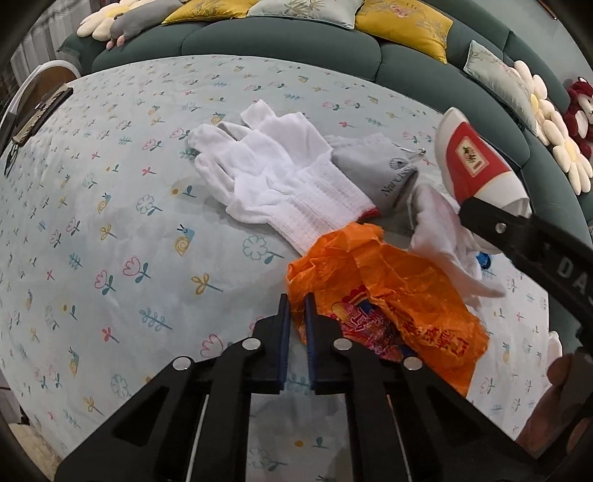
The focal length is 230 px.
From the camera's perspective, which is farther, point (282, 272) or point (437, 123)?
point (437, 123)

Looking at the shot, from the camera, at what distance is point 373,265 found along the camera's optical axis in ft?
0.399

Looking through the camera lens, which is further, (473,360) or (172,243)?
(172,243)

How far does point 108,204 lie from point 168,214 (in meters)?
0.069

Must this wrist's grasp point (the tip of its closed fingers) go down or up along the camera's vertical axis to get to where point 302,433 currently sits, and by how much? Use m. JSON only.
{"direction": "down", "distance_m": 0.078}

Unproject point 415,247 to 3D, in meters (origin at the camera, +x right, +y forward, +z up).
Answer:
(0.070, 0.123, -0.004)

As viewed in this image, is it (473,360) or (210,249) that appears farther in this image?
(210,249)

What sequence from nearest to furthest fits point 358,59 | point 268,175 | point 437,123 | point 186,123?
point 268,175, point 186,123, point 437,123, point 358,59

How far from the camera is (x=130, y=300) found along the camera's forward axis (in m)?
0.117

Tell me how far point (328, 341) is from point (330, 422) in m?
0.071

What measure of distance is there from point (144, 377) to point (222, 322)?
6.6 cm

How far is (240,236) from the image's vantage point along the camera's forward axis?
146mm

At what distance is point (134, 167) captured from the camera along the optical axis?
16.1 centimetres

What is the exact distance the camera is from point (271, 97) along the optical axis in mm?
221

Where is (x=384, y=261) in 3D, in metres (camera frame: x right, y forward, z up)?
(0.049, 0.121, -0.012)

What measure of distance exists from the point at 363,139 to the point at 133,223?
7.91 inches

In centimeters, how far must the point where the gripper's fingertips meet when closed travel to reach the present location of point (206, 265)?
6.0

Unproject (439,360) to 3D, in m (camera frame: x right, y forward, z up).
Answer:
(0.078, 0.094, -0.066)

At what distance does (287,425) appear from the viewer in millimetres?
100

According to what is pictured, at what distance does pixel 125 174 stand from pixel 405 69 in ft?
2.545

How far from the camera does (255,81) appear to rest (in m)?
0.237

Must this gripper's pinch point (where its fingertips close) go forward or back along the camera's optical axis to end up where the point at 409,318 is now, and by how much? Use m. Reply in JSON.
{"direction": "back", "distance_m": 0.023}

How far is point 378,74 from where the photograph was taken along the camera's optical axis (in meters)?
0.532

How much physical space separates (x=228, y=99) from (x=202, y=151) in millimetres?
105

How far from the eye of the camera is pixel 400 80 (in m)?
0.521

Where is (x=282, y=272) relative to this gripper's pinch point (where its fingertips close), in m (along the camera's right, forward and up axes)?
(-0.009, 0.009, 0.015)

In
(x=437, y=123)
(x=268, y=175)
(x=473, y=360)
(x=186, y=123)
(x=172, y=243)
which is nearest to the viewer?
(x=473, y=360)
